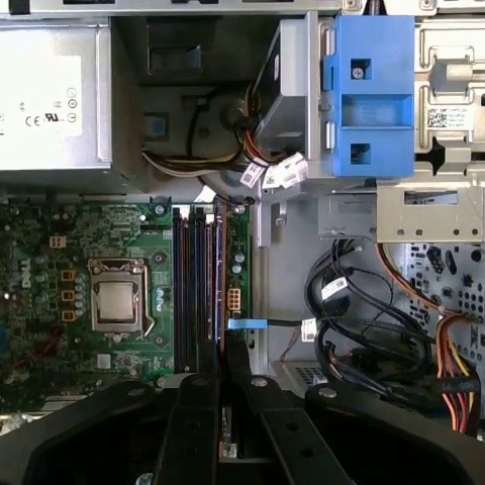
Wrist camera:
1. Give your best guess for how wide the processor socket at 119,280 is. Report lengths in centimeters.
around 5.1 centimeters
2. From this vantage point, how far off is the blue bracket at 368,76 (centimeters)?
around 20.4 centimeters
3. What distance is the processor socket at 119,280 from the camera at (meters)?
around 0.360 meters
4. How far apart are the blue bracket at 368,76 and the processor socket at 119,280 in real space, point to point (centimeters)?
around 24.9 centimeters
